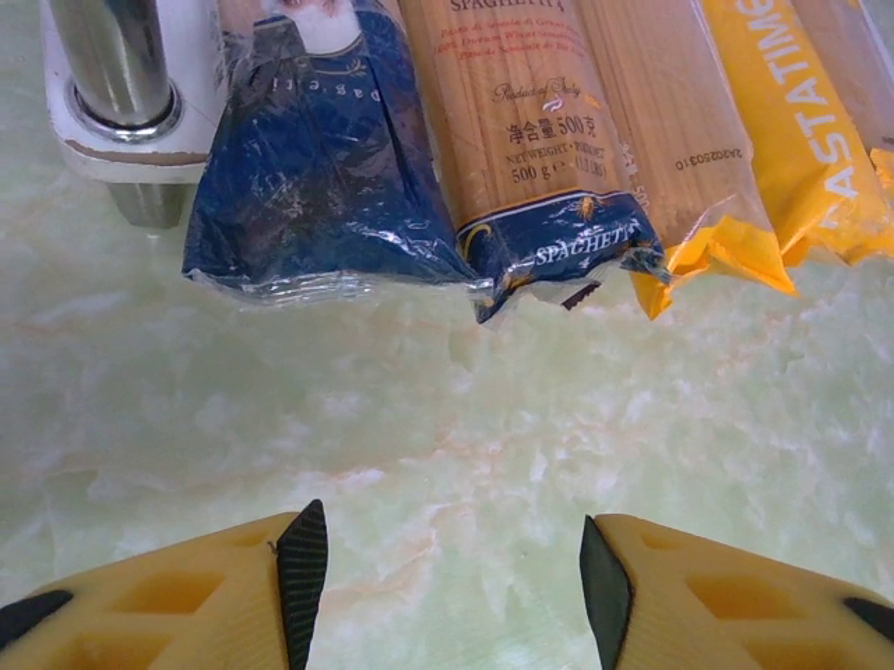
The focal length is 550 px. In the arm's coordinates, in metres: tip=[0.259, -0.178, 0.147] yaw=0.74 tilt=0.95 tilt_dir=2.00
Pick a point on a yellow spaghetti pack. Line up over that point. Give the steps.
Yellow spaghetti pack: pixel (820, 189)
Spot straight below the gripper: (318, 528)
Error right in the image ~ 0.176 m
Error up in the image ~ 0.136 m
Image right, in the arm's axes = (cos(yaw), sin(yaw)) = (cos(0.74), sin(0.74)) = (0.738, 0.674)
Image up, in the arm's axes = (-sin(yaw), cos(yaw)) = (-0.674, 0.738)
Move = error right * image right + error up * image up = 0.176 * (0.738, 0.674) + 0.136 * (-0.674, 0.738) = (0.038, 0.219) m
Goal = tip + move = (0.259, -0.178) + (0.038, 0.219) = (0.297, 0.041) m
Length of the move = sqrt(0.038**2 + 0.219**2) = 0.222 m
Lined up before the move (within 0.02 m)? 0.222 >= 0.02, so no
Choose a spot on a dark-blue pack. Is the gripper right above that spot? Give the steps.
Dark-blue pack: pixel (317, 194)
Spot straight below the gripper: (318, 528)
Error right in the image ~ -0.026 m
Error up in the image ~ 0.080 m
Image right, in the arm's axes = (cos(yaw), sin(yaw)) = (cos(0.74), sin(0.74)) = (0.738, 0.674)
Image up, in the arm's axes = (-sin(yaw), cos(yaw)) = (-0.674, 0.738)
Move = error right * image right + error up * image up = -0.026 * (0.738, 0.674) + 0.080 * (-0.674, 0.738) = (-0.073, 0.042) m
Goal = tip + move = (0.259, -0.178) + (-0.073, 0.042) = (0.186, -0.136) m
Length of the move = sqrt((-0.073)**2 + 0.042**2) = 0.084 m
Lined up (within 0.02 m)? 0.084 >= 0.02, so no
